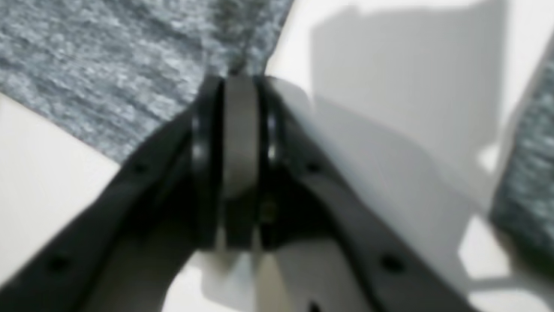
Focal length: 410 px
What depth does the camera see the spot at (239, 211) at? It's 0.095 m away.
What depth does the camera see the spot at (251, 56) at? It's 0.109 m away.
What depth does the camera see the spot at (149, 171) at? It's 0.083 m away.
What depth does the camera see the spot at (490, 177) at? It's 0.097 m away.
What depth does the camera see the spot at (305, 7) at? It's 0.103 m away.
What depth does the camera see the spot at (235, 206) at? It's 0.095 m away.
